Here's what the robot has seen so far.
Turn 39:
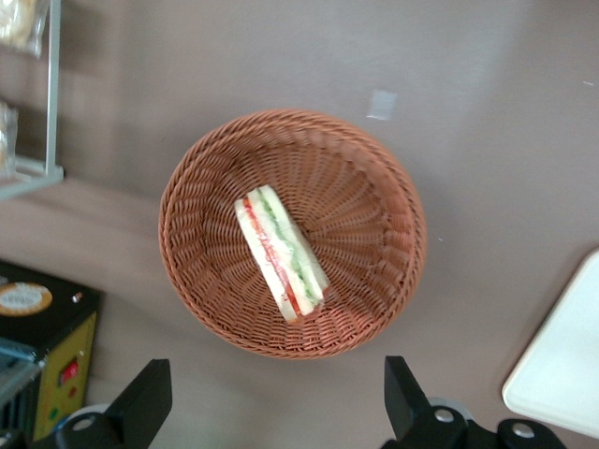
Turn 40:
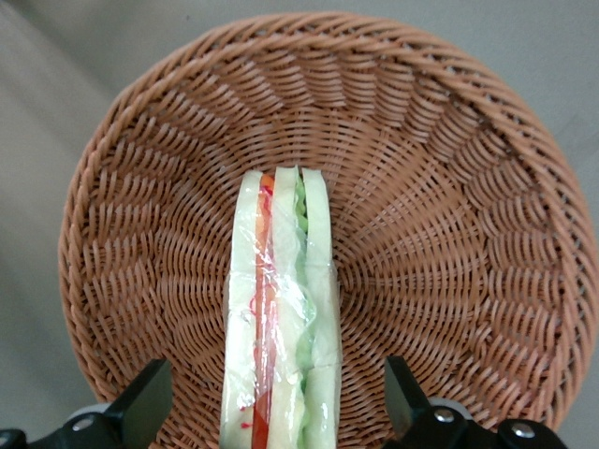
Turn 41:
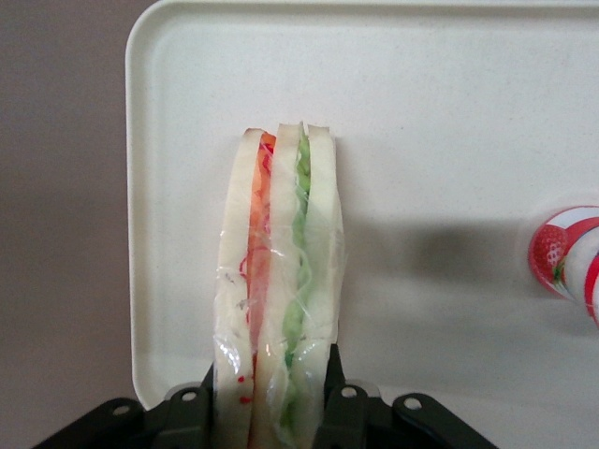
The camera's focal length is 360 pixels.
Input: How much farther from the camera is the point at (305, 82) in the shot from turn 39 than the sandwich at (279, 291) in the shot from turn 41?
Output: 26.7 cm
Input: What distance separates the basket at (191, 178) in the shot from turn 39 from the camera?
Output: 39.1 cm
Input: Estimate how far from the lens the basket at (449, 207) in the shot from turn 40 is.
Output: 21.2 cm
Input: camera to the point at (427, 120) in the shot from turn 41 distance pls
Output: 18.8 cm
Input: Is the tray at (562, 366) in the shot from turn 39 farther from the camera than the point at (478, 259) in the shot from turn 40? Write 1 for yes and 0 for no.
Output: 1
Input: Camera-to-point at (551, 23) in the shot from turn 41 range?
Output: 17.0 cm
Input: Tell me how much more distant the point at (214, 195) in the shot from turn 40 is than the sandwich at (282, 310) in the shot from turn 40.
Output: 7.2 cm
